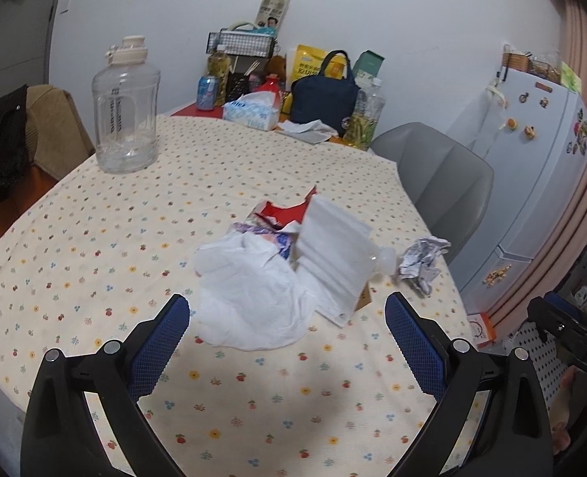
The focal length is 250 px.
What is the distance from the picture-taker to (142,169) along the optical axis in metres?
0.351

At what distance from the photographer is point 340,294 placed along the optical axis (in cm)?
22.4

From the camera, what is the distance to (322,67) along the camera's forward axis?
0.665 metres

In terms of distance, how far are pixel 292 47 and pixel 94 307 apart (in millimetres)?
1109

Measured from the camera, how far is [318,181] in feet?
1.485

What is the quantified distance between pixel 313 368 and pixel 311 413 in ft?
0.136

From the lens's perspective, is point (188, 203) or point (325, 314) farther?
point (188, 203)

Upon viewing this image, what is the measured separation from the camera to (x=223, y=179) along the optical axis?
14.97 inches

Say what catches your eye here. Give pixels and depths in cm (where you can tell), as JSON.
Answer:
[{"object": "crumpled white plastic bag", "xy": [250, 294], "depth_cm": 21.7}, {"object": "white face mask", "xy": [334, 258], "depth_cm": 22.2}, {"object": "red wrapper", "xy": [286, 212], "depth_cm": 34.2}, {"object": "big clear water jug", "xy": [126, 110]}, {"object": "crumpled silver wrapper", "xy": [422, 260], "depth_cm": 27.7}]

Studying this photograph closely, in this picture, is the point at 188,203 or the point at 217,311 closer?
the point at 217,311

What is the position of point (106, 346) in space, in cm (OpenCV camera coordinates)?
(-6.3, 3.8, 6.0)

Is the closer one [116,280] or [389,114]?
[116,280]

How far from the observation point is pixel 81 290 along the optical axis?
0.563 ft

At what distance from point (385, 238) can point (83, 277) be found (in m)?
0.404

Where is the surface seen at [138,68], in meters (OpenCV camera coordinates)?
(-0.233, -0.255, 0.251)

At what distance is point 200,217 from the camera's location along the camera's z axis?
29.8 cm

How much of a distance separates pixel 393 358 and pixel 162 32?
4.456 ft

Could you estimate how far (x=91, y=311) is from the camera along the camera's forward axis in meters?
0.162
